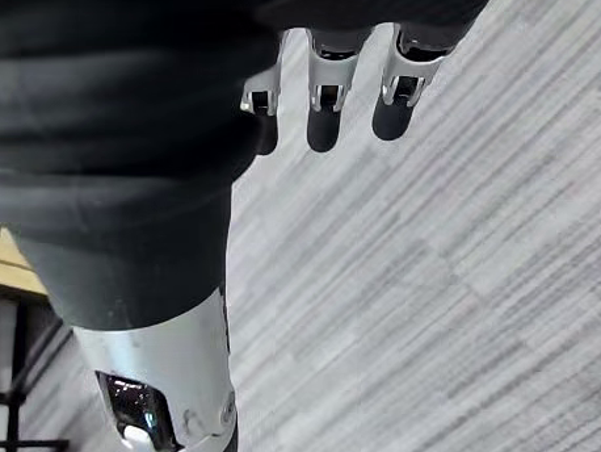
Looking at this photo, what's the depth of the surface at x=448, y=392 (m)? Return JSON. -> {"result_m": 0.611}
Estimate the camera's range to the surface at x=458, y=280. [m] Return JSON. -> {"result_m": 0.661}
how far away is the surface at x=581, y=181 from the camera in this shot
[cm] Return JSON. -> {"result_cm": 60.9}
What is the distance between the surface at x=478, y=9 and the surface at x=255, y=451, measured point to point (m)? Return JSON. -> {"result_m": 0.869}
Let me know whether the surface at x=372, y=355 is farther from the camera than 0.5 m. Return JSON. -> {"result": true}
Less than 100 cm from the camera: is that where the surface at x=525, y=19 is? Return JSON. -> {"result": true}
